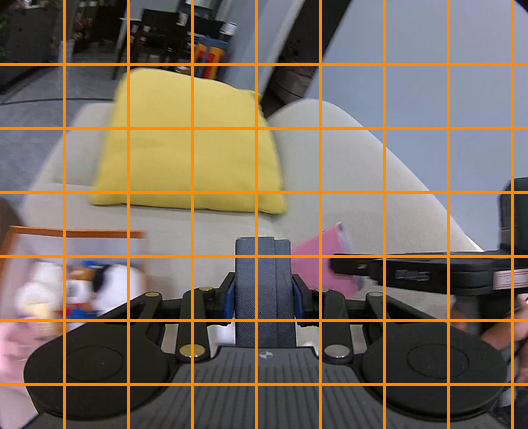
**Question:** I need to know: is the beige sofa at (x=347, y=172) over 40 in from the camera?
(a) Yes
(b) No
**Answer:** b

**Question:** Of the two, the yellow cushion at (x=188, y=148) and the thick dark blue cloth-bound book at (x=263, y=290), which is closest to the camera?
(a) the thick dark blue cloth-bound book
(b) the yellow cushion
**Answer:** a

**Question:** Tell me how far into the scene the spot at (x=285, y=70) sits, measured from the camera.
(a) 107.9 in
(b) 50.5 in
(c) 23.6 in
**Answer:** a

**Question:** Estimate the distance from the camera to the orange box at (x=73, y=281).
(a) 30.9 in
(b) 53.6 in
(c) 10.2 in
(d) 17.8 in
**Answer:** c

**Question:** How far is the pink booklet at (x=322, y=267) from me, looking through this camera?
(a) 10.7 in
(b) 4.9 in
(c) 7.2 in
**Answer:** a

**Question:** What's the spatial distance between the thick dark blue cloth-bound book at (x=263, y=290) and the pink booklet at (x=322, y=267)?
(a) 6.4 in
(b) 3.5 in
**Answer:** a

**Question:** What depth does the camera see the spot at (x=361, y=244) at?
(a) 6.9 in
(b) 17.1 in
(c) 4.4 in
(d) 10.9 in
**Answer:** b

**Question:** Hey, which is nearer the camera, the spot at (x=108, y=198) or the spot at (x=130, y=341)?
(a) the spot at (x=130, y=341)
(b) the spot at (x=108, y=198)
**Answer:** a

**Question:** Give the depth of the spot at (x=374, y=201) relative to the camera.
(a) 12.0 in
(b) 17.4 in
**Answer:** b

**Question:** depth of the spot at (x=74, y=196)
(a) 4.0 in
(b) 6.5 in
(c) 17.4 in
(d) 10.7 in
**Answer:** c

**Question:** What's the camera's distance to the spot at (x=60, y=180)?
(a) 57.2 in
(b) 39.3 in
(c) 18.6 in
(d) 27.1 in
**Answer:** c

